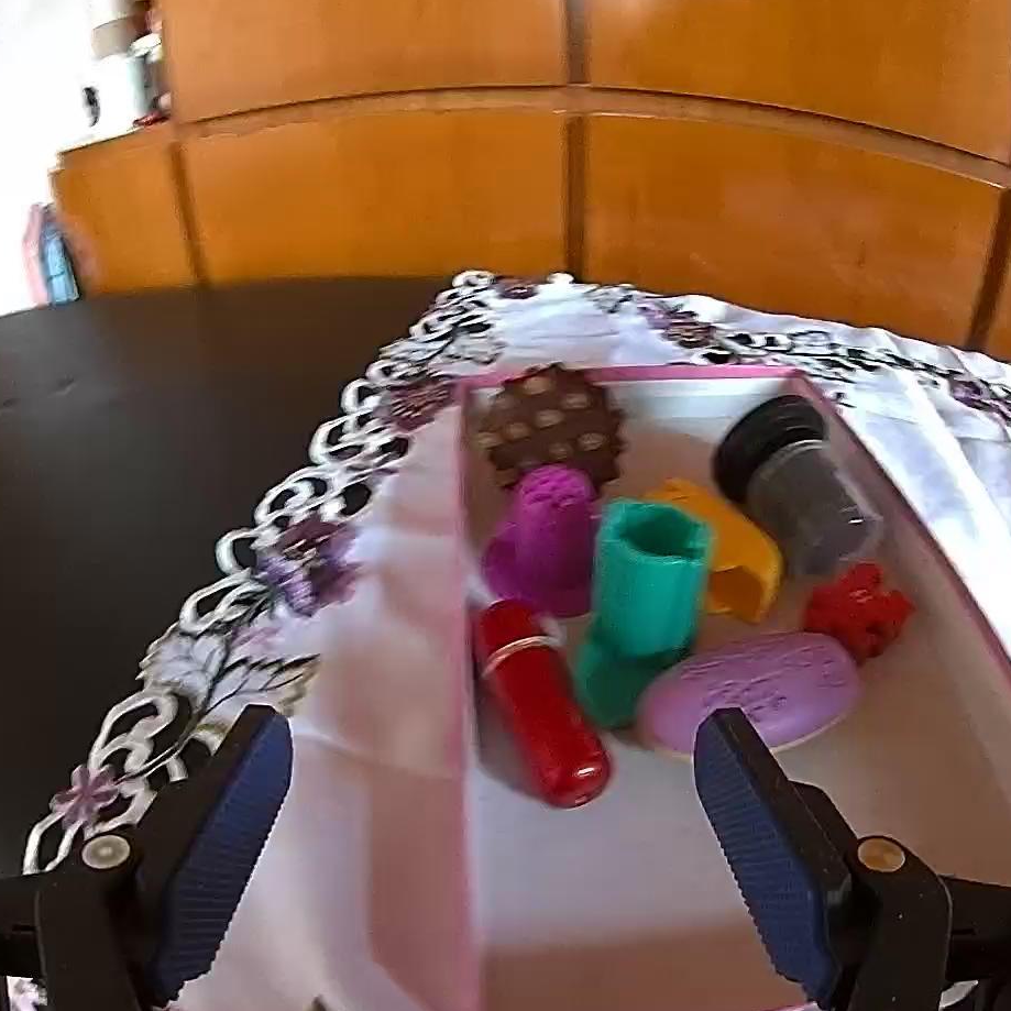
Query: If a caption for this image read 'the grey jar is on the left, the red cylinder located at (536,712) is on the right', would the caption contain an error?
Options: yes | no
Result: yes
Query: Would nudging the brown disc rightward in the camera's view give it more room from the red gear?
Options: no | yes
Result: no
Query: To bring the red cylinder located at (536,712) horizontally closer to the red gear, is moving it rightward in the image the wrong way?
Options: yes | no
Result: no
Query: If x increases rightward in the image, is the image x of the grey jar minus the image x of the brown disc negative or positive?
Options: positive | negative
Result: positive
